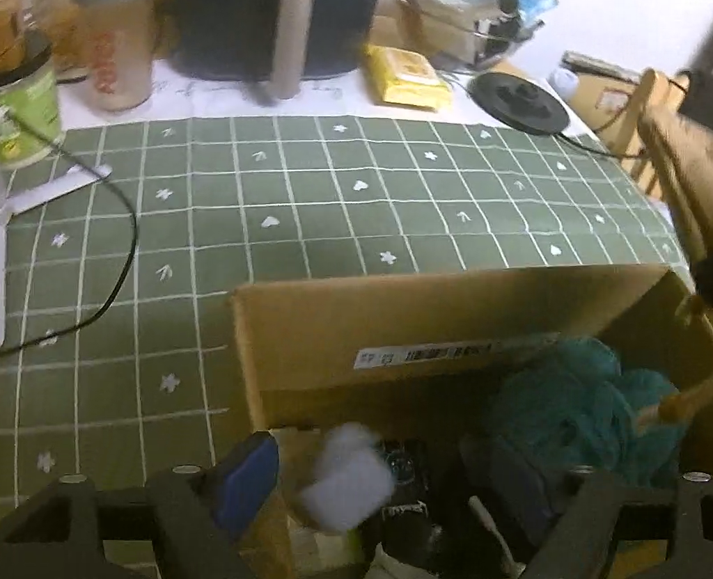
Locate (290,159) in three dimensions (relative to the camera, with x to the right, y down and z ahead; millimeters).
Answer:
(-69, -137, 529)

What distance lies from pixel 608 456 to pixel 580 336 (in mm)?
98

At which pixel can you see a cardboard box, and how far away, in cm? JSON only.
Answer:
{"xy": [447, 307], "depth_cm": 25.3}

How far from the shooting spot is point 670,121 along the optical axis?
17.5cm

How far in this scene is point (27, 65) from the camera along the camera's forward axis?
0.38 m

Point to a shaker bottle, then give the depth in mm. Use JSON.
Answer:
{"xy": [116, 35], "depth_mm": 435}

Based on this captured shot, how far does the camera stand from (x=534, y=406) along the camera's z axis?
268 mm

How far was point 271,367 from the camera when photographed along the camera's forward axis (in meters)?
0.25

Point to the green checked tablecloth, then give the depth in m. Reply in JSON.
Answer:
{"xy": [322, 195], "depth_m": 0.502}

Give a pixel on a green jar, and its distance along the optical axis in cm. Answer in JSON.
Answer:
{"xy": [26, 108], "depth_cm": 40.8}

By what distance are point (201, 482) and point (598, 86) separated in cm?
126.6

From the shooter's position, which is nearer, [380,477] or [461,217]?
[380,477]

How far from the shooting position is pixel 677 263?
574 mm

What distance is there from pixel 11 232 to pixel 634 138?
81.7cm

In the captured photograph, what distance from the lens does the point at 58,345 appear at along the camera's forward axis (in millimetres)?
350

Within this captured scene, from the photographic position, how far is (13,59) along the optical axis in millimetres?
364

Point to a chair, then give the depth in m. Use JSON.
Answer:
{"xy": [704, 168], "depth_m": 0.170}

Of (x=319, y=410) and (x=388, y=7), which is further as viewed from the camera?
(x=388, y=7)

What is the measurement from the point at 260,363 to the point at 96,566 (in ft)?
0.61

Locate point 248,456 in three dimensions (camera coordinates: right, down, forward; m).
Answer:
(-0.027, 0.040, 0.120)

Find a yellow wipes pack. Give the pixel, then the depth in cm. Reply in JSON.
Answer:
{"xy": [405, 77], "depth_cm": 61.3}

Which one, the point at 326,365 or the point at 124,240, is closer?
the point at 326,365

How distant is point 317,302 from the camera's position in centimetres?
22.6
